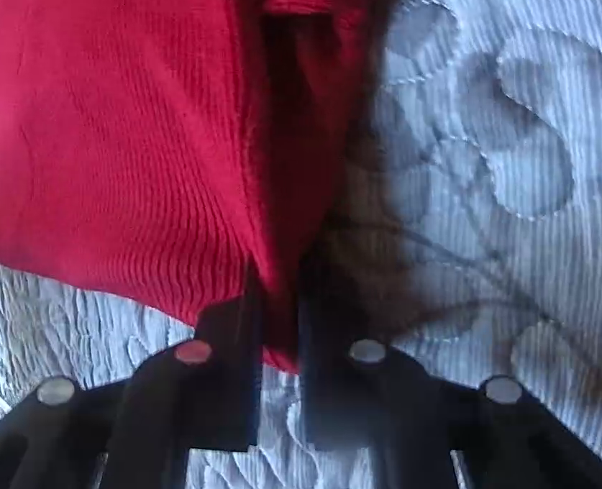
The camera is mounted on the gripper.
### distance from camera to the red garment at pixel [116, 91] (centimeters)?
17.5 centimeters

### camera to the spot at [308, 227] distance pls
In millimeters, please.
123 millimeters

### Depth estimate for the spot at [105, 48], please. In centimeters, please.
17.2 centimeters

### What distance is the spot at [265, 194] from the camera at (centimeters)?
11.9 centimeters

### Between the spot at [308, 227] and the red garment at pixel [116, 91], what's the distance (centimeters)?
11.6 centimeters

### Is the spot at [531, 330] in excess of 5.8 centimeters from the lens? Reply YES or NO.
YES

